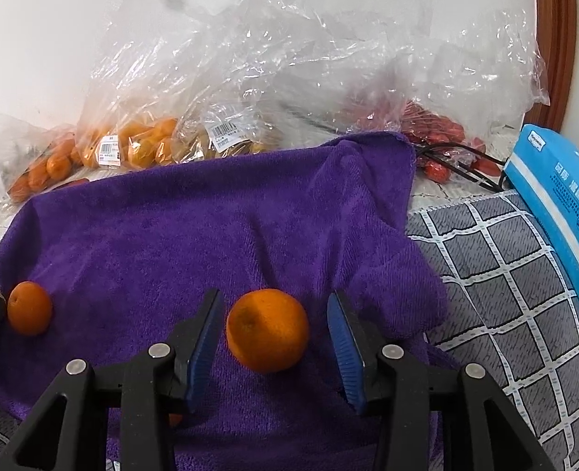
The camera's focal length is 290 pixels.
What's the depth to pixel (x=72, y=104)?
a: 0.323 meters b: 0.693 meters
=> a: 0.323 meters
Say how far pixel (x=127, y=42) is from pixel (x=461, y=360).
a: 0.404 meters b: 0.251 meters
=> a: 0.404 meters
Tell me the distance from the viewpoint to pixel (x=510, y=317).
a: 0.135 meters b: 0.214 meters
=> a: 0.135 meters
Tell me the distance from the viewpoint to pixel (x=237, y=50).
a: 0.229 meters b: 0.125 meters c: 0.768 meters d: 0.419 meters
=> a: 0.229 meters
What's the range from the camera to pixel (x=127, y=42)?
a: 1.016 meters b: 0.228 meters c: 2.143 meters d: 0.482 meters
=> b: 0.228 meters
Please tell me the depth of pixel (x=461, y=360) as seen from the camera.
a: 0.121 meters b: 0.172 meters c: 0.085 meters
=> a: 0.121 meters
Please report the distance between the lens and pixel (x=349, y=12).
a: 0.311 meters b: 0.159 meters
=> b: 0.159 meters
What is the distance between the camera and pixel (x=135, y=208)?
a: 0.748 meters b: 0.228 meters c: 0.413 meters d: 0.126 meters
=> b: 0.228 meters
